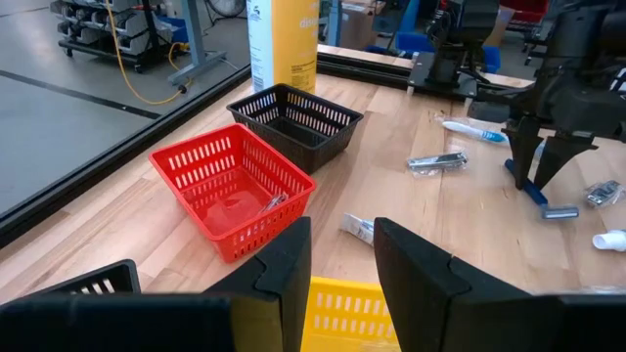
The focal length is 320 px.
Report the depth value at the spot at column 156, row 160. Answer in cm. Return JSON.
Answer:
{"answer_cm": 33.5}
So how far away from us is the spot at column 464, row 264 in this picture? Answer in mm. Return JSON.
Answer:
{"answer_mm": 70}
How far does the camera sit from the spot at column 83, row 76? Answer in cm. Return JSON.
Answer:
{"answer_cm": 255.1}
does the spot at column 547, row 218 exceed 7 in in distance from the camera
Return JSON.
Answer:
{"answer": true}
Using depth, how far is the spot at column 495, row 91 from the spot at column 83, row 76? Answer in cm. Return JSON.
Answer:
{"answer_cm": 304.2}
